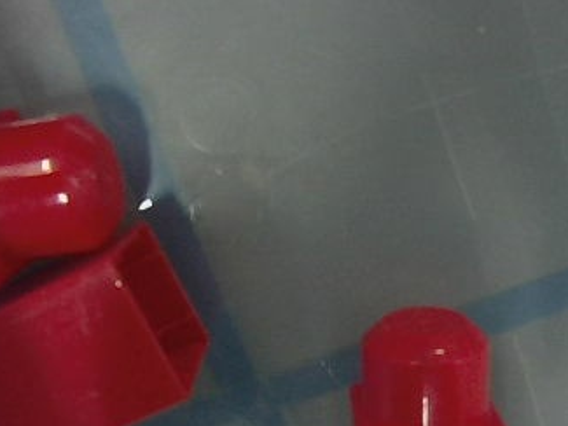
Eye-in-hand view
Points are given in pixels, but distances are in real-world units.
- I want to know how far pixel (x=208, y=102) is from pixel (x=86, y=395). A rough figure will do.
- 3 inches
- Estimate how far pixel (x=516, y=372) lies from pixel (x=332, y=404) in the physical scene. A rough figure will do.
- 2 inches
- Which is closer to the camera if you compare pixel (x=380, y=248) and pixel (x=20, y=247)?
- Pixel (x=20, y=247)
- What's the depth of pixel (x=152, y=330) in this frame? A rough figure will do.
- 6 inches
- how far between pixel (x=152, y=330) and pixel (x=380, y=248)
A rough figure will do.
- 2 inches
- Estimate the distance from the camera to pixel (x=208, y=102). A rough figure will do.
- 7 inches
- How far is pixel (x=516, y=372) from where the picture was taken? A rough figure will do.
- 7 inches
- Which is farther away in this picture, pixel (x=332, y=404) or pixel (x=86, y=395)?
- Pixel (x=332, y=404)
